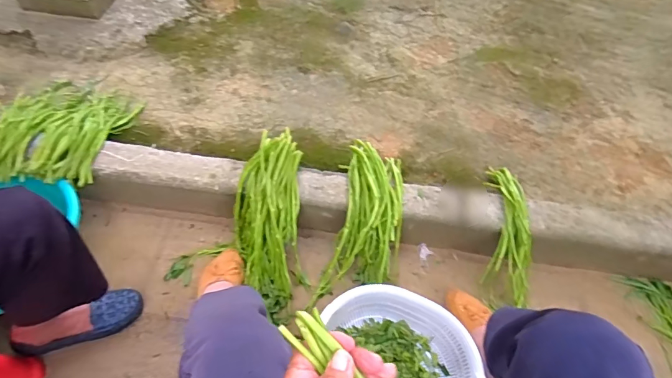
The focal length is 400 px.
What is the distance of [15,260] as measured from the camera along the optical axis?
0.481 meters

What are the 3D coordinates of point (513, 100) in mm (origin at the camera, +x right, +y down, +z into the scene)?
(563, -281, 1264)

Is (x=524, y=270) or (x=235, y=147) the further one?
(x=235, y=147)

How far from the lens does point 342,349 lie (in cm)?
32.4

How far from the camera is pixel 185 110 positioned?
1112 mm

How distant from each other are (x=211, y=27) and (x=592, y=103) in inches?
50.99

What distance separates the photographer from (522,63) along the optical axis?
53.82 inches

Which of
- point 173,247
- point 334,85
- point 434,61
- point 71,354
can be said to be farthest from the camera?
point 434,61

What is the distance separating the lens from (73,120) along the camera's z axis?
930 millimetres

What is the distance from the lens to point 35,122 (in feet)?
3.136

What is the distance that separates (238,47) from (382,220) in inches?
31.60

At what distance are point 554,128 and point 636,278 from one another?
1.542 ft

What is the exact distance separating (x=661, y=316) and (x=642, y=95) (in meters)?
0.812

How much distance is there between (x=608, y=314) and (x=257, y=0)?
1.505m

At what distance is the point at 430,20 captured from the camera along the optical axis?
1546 mm

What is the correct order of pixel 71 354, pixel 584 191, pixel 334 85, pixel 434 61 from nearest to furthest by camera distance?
pixel 71 354 < pixel 584 191 < pixel 334 85 < pixel 434 61

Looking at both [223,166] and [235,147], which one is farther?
[235,147]

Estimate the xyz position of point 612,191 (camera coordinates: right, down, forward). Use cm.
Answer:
(74.3, 0.8, 107.2)

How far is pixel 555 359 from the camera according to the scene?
0.432 m

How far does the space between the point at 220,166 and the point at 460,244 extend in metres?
0.604

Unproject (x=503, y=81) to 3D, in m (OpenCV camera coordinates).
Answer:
(0.549, -0.353, 1.311)

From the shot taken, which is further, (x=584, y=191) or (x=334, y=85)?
(x=334, y=85)

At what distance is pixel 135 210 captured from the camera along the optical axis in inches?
40.54
